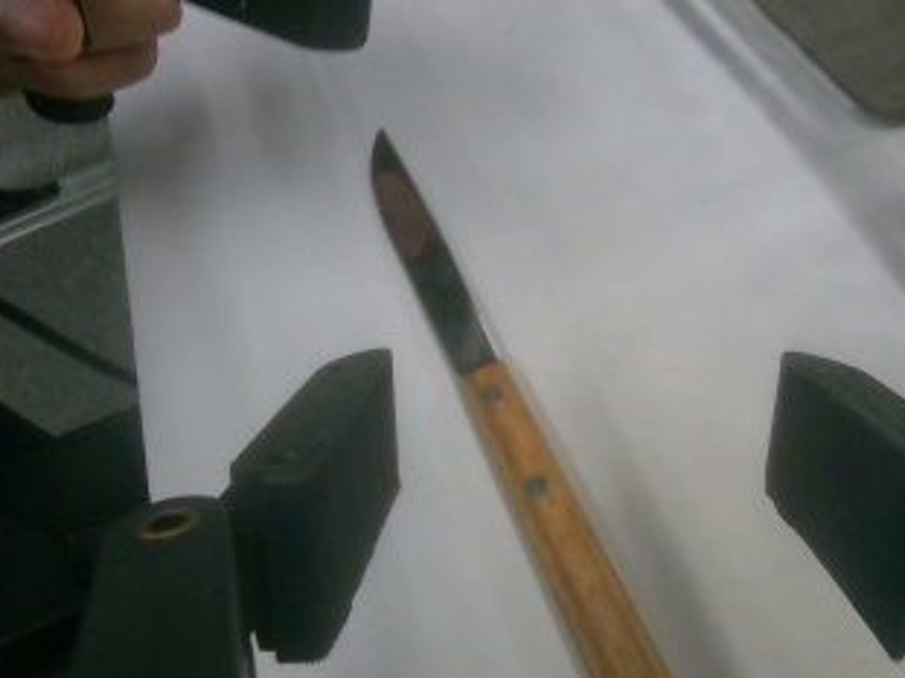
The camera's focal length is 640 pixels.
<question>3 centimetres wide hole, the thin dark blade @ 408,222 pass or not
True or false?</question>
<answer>true</answer>
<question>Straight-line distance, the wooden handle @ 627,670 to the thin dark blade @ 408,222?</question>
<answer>142 millimetres</answer>
